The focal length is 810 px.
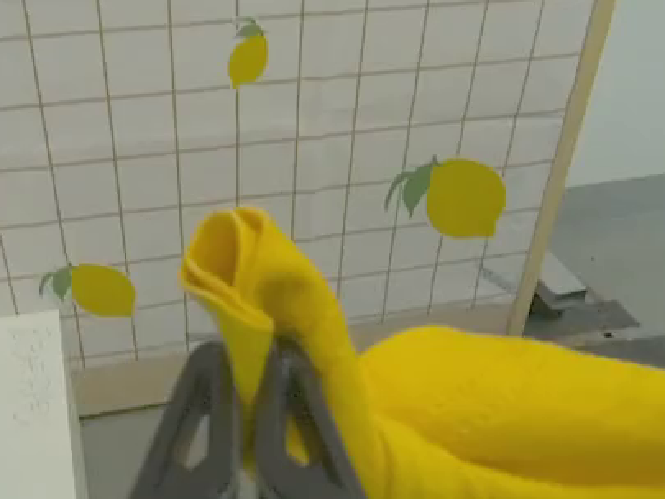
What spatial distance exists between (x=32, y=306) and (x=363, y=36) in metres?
0.355

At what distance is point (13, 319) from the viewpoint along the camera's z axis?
668 millimetres

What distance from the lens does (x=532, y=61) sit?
706mm

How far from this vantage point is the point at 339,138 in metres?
0.683

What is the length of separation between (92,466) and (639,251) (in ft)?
2.432

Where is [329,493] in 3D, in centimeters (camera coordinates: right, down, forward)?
(0.0, 2.4, 7.7)

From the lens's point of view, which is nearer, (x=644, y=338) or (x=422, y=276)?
(x=422, y=276)

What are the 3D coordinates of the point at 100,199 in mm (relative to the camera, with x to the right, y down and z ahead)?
(-187, -42, 635)

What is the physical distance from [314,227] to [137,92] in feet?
0.676

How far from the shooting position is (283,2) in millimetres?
600

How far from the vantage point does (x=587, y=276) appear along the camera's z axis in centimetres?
103.3

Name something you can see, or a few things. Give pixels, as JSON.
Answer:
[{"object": "garment", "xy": [562, 421]}]

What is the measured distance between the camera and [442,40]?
0.665m

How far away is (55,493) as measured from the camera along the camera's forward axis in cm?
52.1

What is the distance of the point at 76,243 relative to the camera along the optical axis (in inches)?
25.60

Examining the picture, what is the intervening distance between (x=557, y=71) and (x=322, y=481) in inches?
27.17
